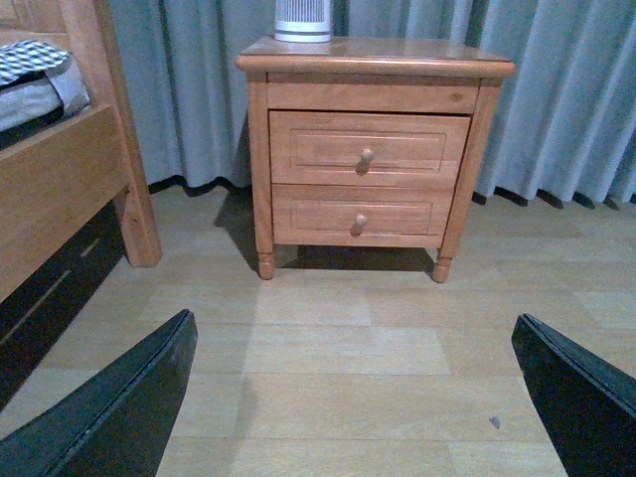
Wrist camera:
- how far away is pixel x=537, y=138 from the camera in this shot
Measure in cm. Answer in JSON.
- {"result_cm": 108.8}
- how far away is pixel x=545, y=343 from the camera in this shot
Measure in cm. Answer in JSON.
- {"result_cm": 8.7}
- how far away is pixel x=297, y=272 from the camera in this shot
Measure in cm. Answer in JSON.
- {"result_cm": 98.3}
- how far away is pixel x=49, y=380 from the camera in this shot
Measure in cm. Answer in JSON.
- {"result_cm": 67.3}
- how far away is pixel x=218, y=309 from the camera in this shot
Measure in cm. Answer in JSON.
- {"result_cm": 85.7}
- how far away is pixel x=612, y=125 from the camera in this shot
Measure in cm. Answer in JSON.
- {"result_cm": 102.3}
